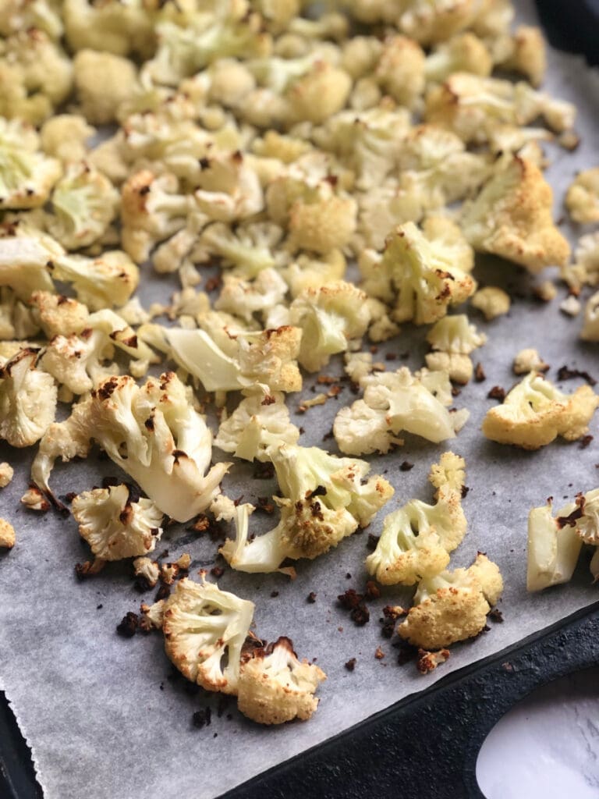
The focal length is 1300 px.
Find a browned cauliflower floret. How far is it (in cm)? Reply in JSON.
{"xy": [516, 218], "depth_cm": 53.3}
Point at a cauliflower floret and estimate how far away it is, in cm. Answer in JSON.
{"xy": [143, 441], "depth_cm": 48.0}
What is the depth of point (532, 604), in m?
0.473
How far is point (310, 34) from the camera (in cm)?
59.2
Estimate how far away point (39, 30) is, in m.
0.574
